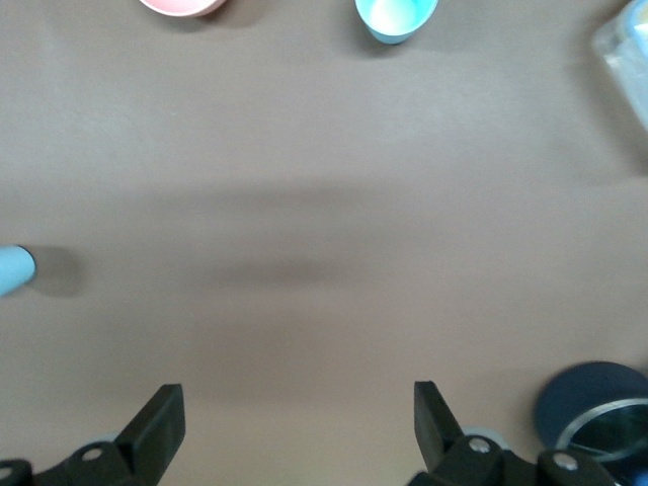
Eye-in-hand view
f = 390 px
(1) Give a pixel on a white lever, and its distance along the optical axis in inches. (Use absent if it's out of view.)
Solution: absent
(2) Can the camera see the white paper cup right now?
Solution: nope
